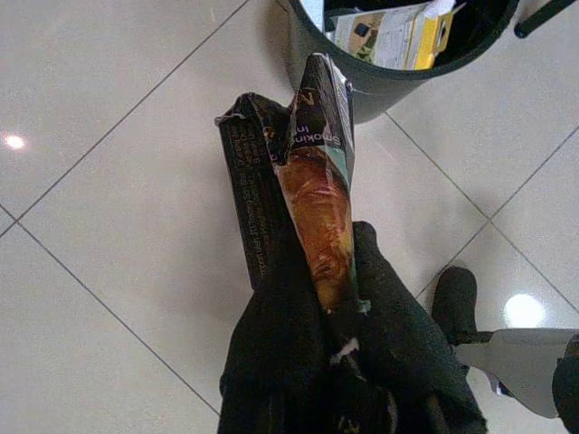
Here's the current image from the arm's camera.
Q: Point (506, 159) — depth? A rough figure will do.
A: Around 643 mm.
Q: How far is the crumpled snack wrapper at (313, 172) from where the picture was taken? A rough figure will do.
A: Around 74 mm.
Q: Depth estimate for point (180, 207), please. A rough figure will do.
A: Around 605 mm.
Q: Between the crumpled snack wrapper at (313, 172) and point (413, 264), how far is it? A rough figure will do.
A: Around 603 mm.
